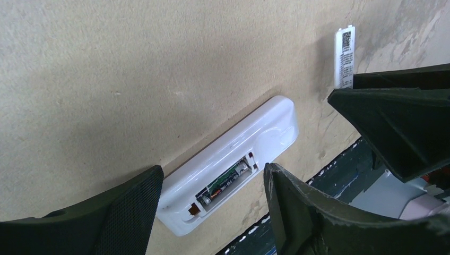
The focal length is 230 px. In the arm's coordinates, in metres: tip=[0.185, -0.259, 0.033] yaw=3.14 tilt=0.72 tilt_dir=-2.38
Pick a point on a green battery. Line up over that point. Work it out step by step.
Green battery: pixel (214, 188)
Going straight down, the gripper lands at: (209, 161)
Gap right in the image ≈ 0.004 m
Gap up in the image ≈ -0.025 m
Image right, in the arm's axes = (cos(yaw), sin(yaw)) = (cos(3.14), sin(3.14)) = (-1.000, 0.002)
Image up, in the arm's axes = (-sin(yaw), cos(yaw)) = (-0.002, -1.000)
Move = gap right × image right + gap up × image up = 0.004 × (-1.000, 0.002) + (-0.025) × (-0.002, -1.000) = (-0.004, 0.025) m
Target = tip + move = (0.185, -0.259) + (-0.004, 0.025) = (0.181, -0.234) m
Length of the move = √((-0.004)² + 0.025²) = 0.025 m
Lined up before moving (within 0.02 m)? 0.025 ≥ 0.02, so no
